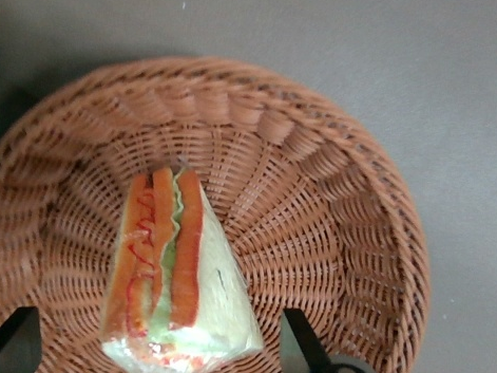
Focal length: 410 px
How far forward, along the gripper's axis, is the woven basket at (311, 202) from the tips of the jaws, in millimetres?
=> 115 millimetres
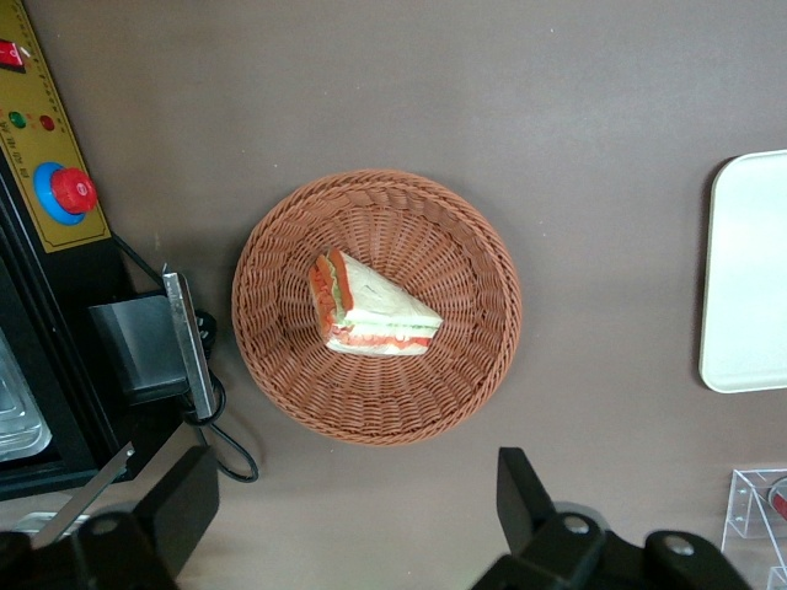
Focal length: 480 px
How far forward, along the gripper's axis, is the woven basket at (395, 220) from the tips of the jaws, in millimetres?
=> 354 millimetres
